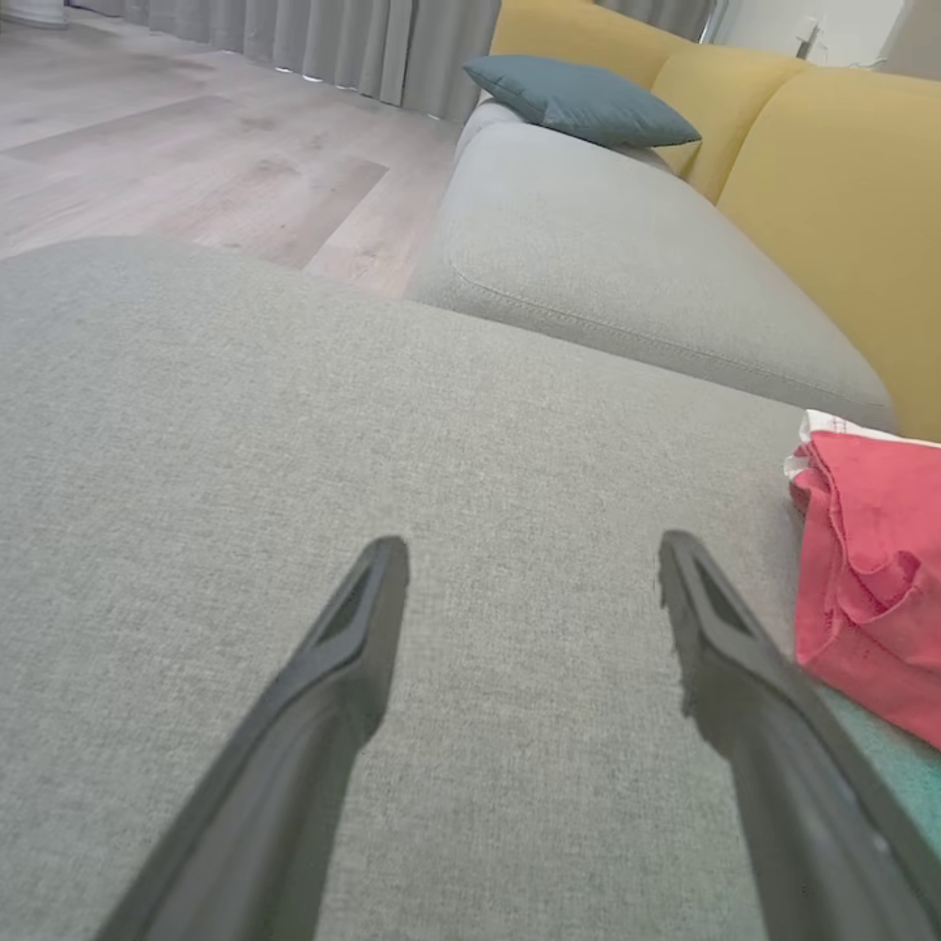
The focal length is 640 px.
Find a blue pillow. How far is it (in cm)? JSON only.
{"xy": [578, 99], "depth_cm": 151.3}
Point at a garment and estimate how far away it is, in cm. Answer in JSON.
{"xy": [898, 498], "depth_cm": 26.6}
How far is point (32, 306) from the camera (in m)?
0.310
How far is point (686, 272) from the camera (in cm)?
73.9
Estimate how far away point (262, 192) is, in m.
1.611
